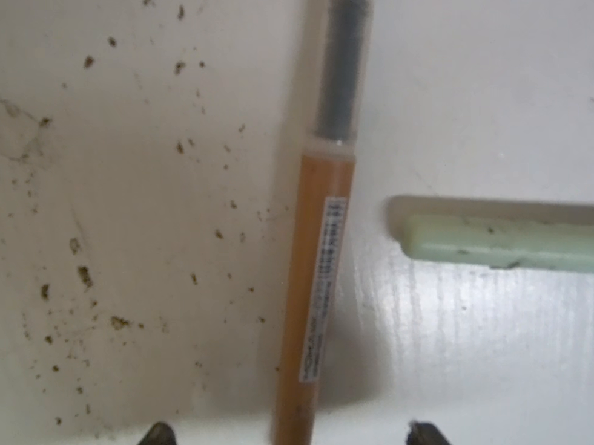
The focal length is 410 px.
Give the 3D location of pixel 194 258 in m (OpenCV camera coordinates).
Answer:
(-0.025, 0.008, 0.099)

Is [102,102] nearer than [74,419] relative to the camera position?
Yes

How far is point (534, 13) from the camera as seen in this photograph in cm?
8.6

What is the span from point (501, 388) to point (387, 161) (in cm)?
6.8

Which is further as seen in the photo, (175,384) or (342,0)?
(175,384)

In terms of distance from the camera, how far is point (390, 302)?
0.343 feet

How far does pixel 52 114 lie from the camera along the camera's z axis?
8.8 cm

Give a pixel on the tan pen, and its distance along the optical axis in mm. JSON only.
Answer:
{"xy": [319, 243], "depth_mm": 89}

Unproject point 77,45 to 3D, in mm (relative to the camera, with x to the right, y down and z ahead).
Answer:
(-46, -35, 85)

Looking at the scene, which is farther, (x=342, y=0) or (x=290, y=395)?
(x=290, y=395)

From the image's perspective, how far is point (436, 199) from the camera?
9.7cm

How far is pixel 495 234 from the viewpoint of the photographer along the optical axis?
9.2 cm

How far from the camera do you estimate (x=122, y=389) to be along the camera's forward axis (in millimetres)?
107

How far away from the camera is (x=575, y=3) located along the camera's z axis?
8.6 cm

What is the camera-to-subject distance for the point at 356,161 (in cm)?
8.9

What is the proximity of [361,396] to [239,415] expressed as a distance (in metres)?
0.03

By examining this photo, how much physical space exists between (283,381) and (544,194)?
7.6cm

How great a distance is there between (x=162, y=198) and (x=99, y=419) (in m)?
0.06
